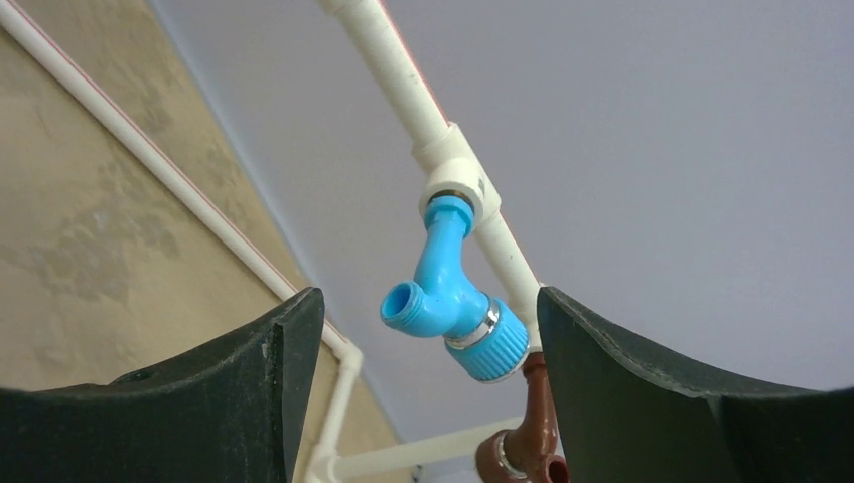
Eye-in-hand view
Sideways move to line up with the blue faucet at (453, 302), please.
right by 10 mm
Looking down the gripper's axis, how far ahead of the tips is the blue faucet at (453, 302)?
20 mm
